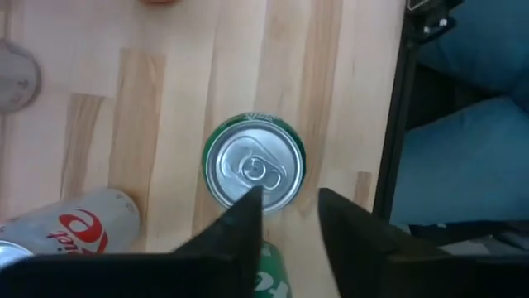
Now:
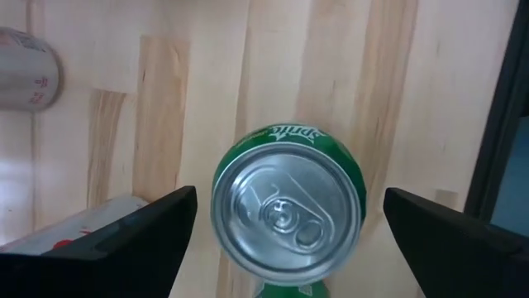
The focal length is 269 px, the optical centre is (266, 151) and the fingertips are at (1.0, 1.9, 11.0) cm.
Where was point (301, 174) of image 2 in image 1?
[266, 141]
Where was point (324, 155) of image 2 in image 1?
[281, 129]
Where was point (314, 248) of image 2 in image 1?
[274, 189]
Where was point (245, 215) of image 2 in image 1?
[229, 169]
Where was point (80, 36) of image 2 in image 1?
[61, 45]
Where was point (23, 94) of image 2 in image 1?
[6, 95]
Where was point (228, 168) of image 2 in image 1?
[217, 139]
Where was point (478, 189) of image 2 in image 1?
[385, 169]
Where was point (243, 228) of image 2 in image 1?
[227, 178]
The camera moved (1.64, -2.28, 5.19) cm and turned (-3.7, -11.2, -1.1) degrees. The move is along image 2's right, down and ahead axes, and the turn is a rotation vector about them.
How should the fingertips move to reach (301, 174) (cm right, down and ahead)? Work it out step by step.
In image 1: (266, 141)
Lens distortion: small
Corrected for the turn = (266, 141) rotated by (3.7, 11.2, 1.1) degrees = (320, 124)
Disparity in y = 124 - 174 = -50 px
Pixels from centre = 124 - 151 = -27 px
Depth = (focal length * move down - pixels from centre * move ahead) / disparity = (269 * (-2.28) - (-27) * 5.19) / (-50) = (-613.32 - (-140.13)) / (-50) = -473.19 / (-50) = 9.5 cm
Right of the camera = (x - centre x) * depth / focal length = (301 - 266) * 9.5 / 269 = 1.2 cm
Down from the camera = (y - centre y) * depth / focal length = (174 - 151) * 9.5 / 269 = 0.8 cm
From the fingertips = (right, down, depth) - fingertips = (1.2, 0.8, 9.5) - (1.0, 1.9, 11.0) = (0.2, -1.1, -1.5) cm
Between the fingers? maybe
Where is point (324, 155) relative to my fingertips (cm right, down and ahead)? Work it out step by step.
In image 1: (281, 129)
Lens distortion: small
Corrected for the turn = (281, 129) rotated by (3.7, 11.2, 1.1) degrees = (336, 111)
Disparity in y = 111 - 155 = -44 px
Pixels from centre = 111 - 151 = -40 px
Depth = (focal length * move down - pixels from centre * move ahead) / disparity = (269 * (-2.28) - (-40) * 5.19) / (-44) = (-613.32 - (-207.6)) / (-44) = -405.72 / (-44) = 9.2 cm
Right of the camera = (x - centre x) * depth / focal length = (324 - 266) * 9.2 / 269 = 2.0 cm
Down from the camera = (y - centre y) * depth / focal length = (155 - 151) * 9.2 / 269 = 0.1 cm
From the fingertips = (right, down, depth) - fingertips = (2.0, 0.1, 9.2) - (1.0, 1.9, 11.0) = (1.0, -1.8, -1.8) cm
Between the fingers? no
